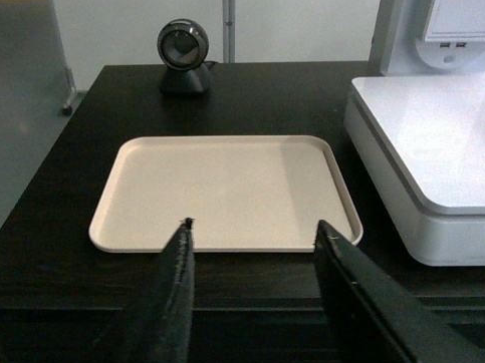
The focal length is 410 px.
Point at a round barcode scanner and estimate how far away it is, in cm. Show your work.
Position in the image: (183, 42)
Opposite edges: (183, 19), (185, 95)
Span in the image = sqrt((185 - 183)^2 + (95 - 19)^2) = 76 px
Actual span: about 13.3 cm
Depth = focal length * actual span / span in the image = 410 * 13.3 / 76 = 71.8 cm
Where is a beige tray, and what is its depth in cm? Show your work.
Position in the image: (257, 193)
Opposite edges: (101, 194), (347, 193)
Span in the image = sqrt((347 - 101)^2 + (194 - 193)^2) = 246 px
Actual span: about 30.2 cm
Depth = focal length * actual span / span in the image = 410 * 30.2 / 246 = 50.3 cm
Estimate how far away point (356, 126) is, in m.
0.552
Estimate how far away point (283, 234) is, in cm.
45.1
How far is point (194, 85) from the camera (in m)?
0.738
